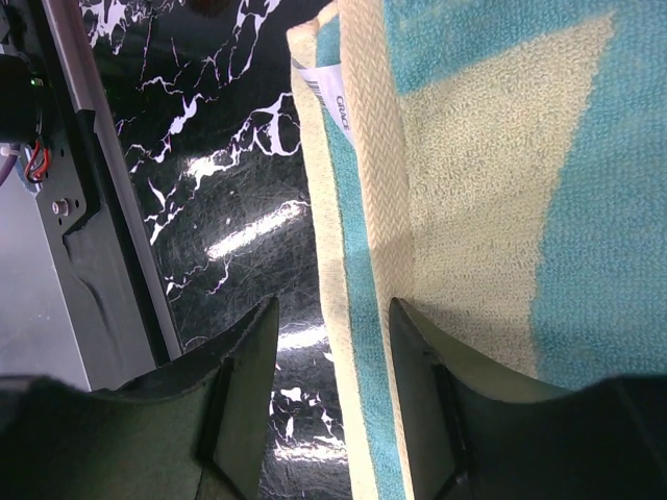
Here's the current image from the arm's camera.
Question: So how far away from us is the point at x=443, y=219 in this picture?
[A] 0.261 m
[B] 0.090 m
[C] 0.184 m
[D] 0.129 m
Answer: [D]

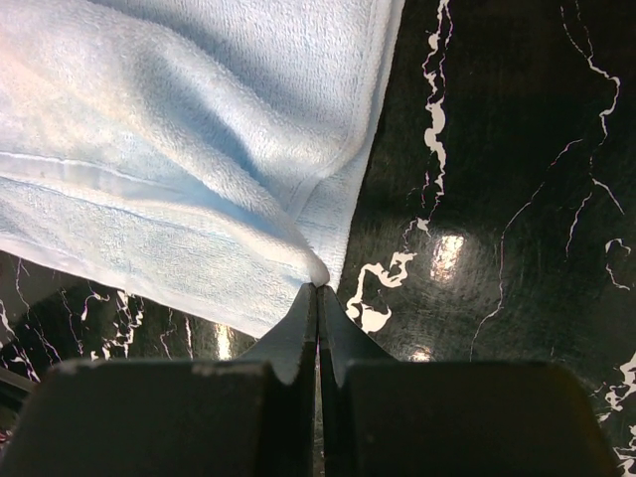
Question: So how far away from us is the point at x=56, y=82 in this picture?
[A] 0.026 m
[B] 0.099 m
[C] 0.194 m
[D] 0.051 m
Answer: [C]

